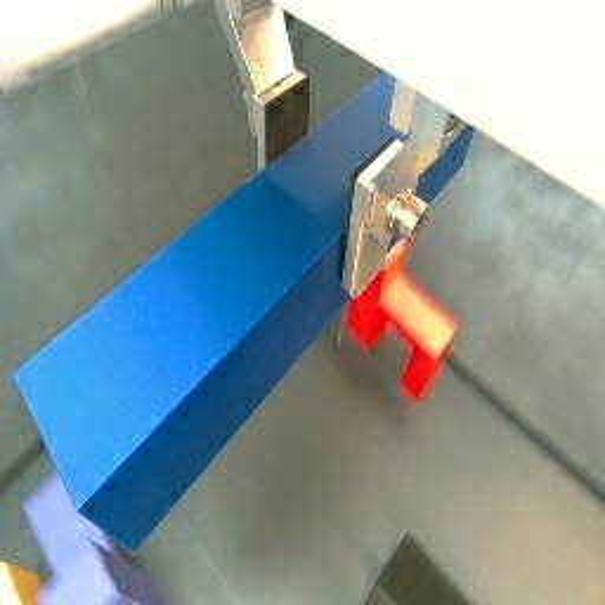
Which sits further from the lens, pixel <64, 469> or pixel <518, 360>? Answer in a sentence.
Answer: That would be pixel <518, 360>.
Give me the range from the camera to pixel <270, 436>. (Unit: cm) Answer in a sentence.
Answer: I'd say 34.7 centimetres.
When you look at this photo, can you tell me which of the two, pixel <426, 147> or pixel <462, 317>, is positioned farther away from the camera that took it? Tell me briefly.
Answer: Pixel <462, 317>, I'd say.
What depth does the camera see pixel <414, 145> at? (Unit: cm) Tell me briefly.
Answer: Estimated at 11.7 centimetres.
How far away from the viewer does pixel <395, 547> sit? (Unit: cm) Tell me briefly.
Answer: 30.4 centimetres from the camera.
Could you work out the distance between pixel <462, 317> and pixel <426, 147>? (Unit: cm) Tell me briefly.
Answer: Straight line: 29.7 centimetres.
